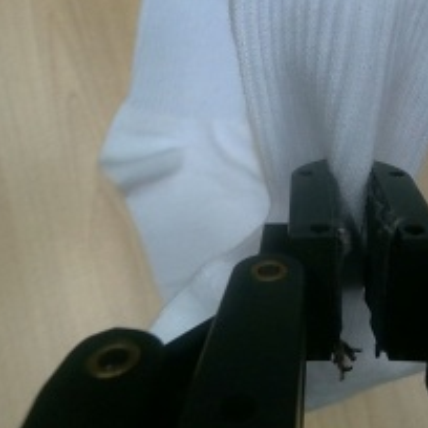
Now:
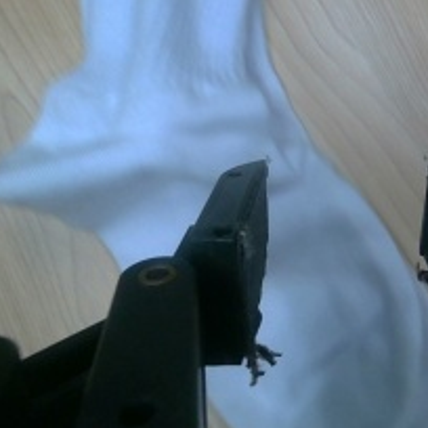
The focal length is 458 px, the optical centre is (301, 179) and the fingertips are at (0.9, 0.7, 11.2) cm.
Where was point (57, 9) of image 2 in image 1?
[118, 45]
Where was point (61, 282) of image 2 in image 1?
[83, 227]
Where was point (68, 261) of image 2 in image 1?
[89, 214]
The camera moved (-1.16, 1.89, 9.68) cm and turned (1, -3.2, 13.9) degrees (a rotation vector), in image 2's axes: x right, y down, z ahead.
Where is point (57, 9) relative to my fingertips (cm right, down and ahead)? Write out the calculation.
Same point in image 1: (118, 45)
Lens distortion: small
With the camera's turn undone = (118, 45) rotated by (-1, 3.2, -13.9) degrees = (123, 100)
Disparity in y = 100 - 9 = 91 px
Pixels from centre = 100 - 179 = -79 px
Depth = (focal length * move down - pixels from centre * move ahead) / disparity = (458 * 1.89 - (-79) * 9.68) / 91 = (865.62 - (-764.72)) / 91 = 1630.34 / 91 = 17.9 cm
Right of the camera = (x - centre x) * depth / focal length = (57 - 301) * 17.9 / 458 = -9.5 cm
Down from the camera = (y - centre y) * depth / focal length = (9 - 179) * 17.9 / 458 = -6.6 cm
From the fingertips = (right, down, depth) - fingertips = (-9.5, -6.6, 17.9) - (0.9, 0.7, 11.2) = (-10.4, -7.3, 6.7) cm
Between the fingers? no
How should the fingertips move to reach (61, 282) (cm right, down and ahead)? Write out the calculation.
Same point in image 1: (83, 227)
Lens distortion: small
With the camera's turn undone = (83, 227) rotated by (-1, 3.2, -13.9) degrees = (131, 281)
Disparity in x = 131 - 61 = 70 px
Pixels from centre = 131 - 301 = -170 px
Depth = (focal length * move right - pixels from centre * move ahead) / disparity = (458 * (-1.16) - (-170) * 9.68) / 70 = (-531.28 - (-1645.6)) / 70 = 1114.32 / 70 = 15.9 cm
Right of the camera = (x - centre x) * depth / focal length = (61 - 301) * 15.9 / 458 = -8.3 cm
Down from the camera = (y - centre y) * depth / focal length = (282 - 179) * 15.9 / 458 = 3.6 cm
From the fingertips = (right, down, depth) - fingertips = (-8.3, 3.6, 15.9) - (0.9, 0.7, 11.2) = (-9.2, 2.9, 4.7) cm
Between the fingers? no
